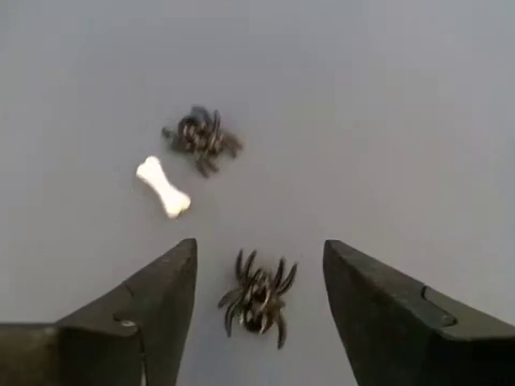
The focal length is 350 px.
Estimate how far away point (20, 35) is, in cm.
15.8
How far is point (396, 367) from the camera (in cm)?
6.6
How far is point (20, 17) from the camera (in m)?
0.162
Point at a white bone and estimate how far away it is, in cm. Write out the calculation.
Position in the image: (163, 187)
Edge pixels: (143, 162), (183, 211)
Size in pixels = sqrt((183 - 143)^2 + (211 - 162)^2) = 63 px
Physical size: about 2.6 cm
Distance from the camera = focal length * physical size / size in pixels = 350 * 2.6 / 63 = 14.4 cm
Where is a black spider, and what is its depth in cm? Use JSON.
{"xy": [254, 298], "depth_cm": 12.5}
